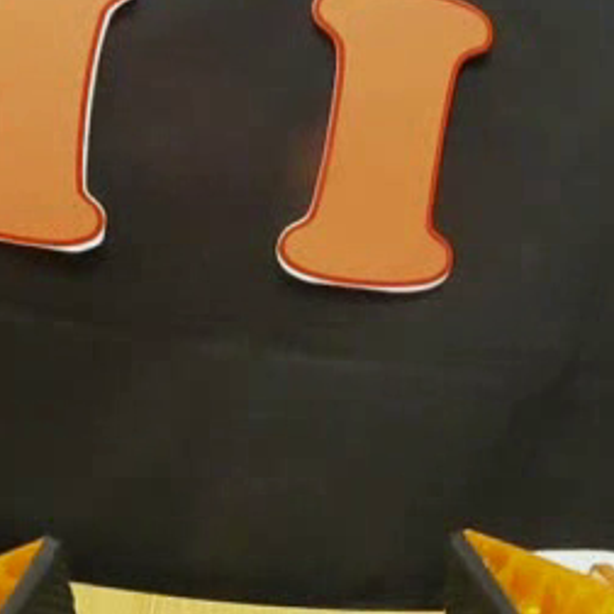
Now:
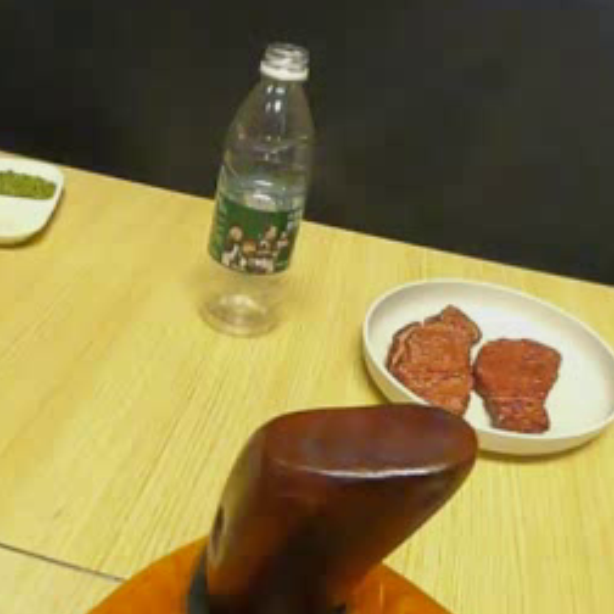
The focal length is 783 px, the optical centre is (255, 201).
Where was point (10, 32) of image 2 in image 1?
out of view
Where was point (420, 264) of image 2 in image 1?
out of view
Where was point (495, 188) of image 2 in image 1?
[217, 537]
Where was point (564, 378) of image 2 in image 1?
out of view
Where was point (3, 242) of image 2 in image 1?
out of view
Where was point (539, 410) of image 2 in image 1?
out of view
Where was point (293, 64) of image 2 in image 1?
out of view
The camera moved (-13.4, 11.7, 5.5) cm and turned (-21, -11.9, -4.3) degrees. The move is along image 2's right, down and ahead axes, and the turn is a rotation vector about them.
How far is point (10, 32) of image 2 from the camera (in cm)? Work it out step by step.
Same point in image 1: out of view, so can't triangulate
Estimated depth ≈ 79.0 cm
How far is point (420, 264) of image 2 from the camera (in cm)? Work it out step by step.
Same point in image 1: out of view, so can't triangulate
Estimated depth ≈ 71.8 cm
